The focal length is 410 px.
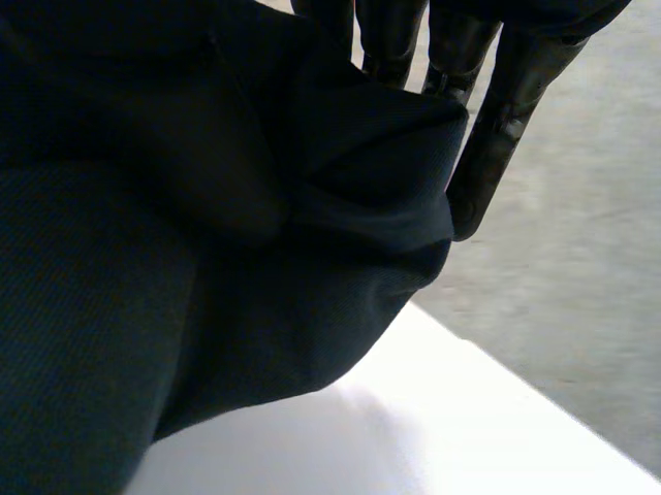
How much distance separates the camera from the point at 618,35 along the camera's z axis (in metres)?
0.536

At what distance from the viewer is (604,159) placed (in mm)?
601

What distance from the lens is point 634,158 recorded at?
0.601m

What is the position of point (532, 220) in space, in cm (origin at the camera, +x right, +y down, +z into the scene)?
(32.1, -3.7, 63.3)

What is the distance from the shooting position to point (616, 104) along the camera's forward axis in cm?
57.0

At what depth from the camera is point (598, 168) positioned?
0.606 m

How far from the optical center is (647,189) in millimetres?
620

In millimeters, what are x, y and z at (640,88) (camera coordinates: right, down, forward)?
(437, -217, 561)

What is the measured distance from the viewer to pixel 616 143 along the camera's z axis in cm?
59.2

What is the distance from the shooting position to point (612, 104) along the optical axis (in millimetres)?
570

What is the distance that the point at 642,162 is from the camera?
60.4cm
